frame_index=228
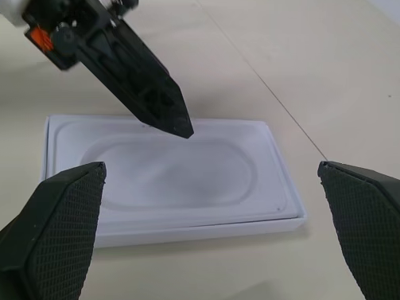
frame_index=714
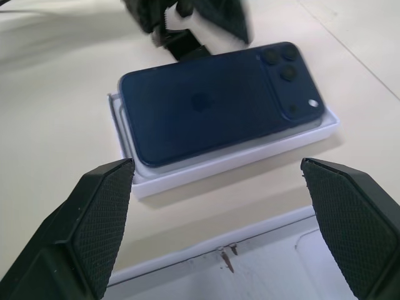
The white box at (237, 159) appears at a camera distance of 18 centimetres.
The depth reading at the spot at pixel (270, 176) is 19 centimetres.
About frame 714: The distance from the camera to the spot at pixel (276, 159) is 19 centimetres.
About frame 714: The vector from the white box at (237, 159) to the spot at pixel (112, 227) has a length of 12 centimetres.
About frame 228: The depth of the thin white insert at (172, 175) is 23 centimetres.
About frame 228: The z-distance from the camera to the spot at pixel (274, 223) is 22 centimetres.
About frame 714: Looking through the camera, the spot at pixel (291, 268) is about 15 centimetres away.
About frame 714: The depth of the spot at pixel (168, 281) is 14 centimetres.
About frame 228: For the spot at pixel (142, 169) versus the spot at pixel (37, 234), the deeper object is the spot at pixel (142, 169).
